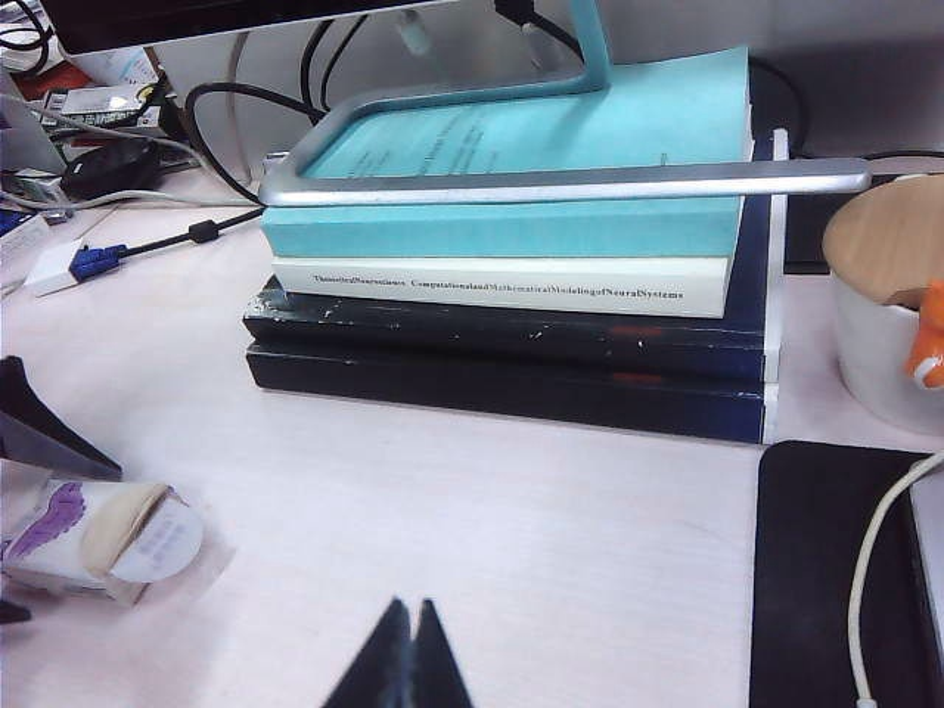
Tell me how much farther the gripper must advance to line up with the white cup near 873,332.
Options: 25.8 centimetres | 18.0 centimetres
18.0 centimetres
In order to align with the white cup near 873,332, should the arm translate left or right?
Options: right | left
right
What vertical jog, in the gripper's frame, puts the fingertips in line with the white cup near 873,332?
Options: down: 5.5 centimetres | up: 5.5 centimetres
down: 5.5 centimetres
